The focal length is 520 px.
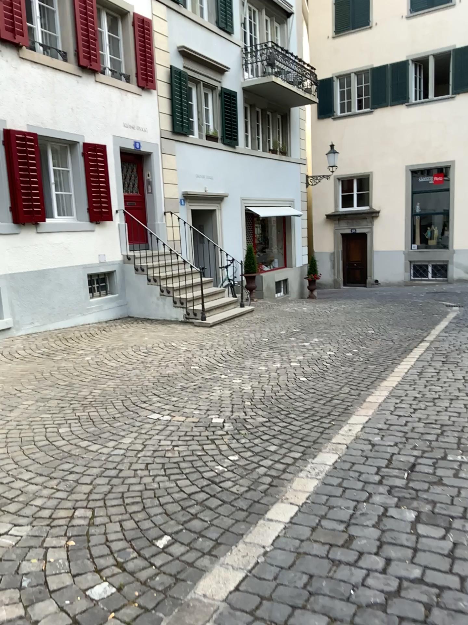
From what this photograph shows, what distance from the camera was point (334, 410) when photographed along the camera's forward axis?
4.35m

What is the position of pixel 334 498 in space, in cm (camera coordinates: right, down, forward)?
(54, 102, 282)

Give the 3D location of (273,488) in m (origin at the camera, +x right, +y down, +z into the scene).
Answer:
(0.22, 1.02, 2.98)

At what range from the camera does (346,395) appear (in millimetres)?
4730

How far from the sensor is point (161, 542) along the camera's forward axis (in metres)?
2.43

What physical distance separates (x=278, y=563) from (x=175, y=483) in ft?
3.24

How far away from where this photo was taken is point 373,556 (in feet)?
7.42

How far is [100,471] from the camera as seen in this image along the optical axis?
3219 millimetres

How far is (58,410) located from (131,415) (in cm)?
64

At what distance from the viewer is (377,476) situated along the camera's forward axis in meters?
3.07

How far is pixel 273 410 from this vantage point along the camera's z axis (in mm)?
4395

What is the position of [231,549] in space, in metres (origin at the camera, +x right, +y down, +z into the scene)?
(-0.02, 1.09, 2.37)

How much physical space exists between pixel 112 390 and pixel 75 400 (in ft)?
1.34

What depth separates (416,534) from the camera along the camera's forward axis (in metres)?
2.42

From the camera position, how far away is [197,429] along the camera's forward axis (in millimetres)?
3967

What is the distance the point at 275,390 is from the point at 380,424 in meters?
1.24

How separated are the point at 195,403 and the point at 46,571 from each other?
2.49 metres
